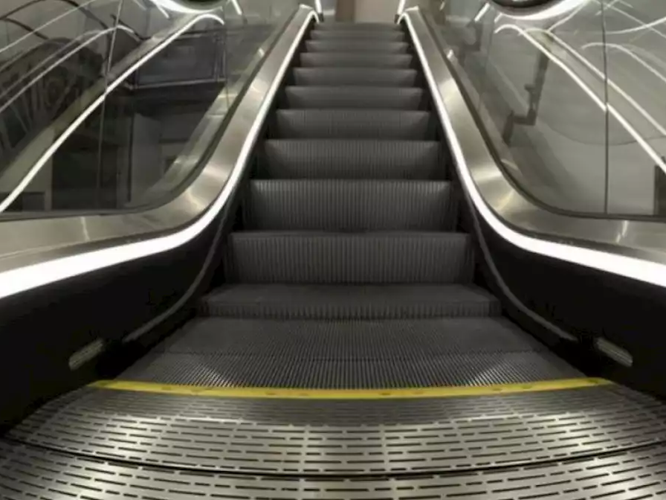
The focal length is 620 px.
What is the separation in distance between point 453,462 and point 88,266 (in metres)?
1.24

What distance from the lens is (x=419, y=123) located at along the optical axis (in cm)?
459

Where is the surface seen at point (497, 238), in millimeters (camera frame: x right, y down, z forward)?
(785, -55, 2921)

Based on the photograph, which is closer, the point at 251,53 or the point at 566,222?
the point at 566,222

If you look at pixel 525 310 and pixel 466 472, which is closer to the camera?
pixel 466 472

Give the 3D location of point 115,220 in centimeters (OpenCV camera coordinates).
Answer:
(-80, -11, 234)

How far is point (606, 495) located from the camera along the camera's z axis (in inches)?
54.0

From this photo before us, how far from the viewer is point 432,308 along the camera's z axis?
2.86m

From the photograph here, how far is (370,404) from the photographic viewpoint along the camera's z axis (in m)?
1.86

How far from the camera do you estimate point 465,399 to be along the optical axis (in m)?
1.88

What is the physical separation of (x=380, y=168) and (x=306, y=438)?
2.70 meters

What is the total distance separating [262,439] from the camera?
1.63 metres

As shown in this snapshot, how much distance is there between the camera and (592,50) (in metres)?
3.20

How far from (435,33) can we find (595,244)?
471 cm

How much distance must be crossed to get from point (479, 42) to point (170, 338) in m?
4.00

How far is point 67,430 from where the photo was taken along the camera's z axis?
67.1 inches

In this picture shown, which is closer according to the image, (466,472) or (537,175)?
(466,472)

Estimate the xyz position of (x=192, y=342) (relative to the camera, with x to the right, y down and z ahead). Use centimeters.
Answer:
(-56, 37, 253)

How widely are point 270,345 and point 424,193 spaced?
1652 millimetres

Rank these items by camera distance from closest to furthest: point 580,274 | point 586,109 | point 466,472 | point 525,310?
1. point 466,472
2. point 580,274
3. point 525,310
4. point 586,109

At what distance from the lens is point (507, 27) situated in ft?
16.1

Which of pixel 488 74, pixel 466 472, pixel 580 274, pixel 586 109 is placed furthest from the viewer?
pixel 488 74

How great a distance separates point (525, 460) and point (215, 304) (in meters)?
1.75
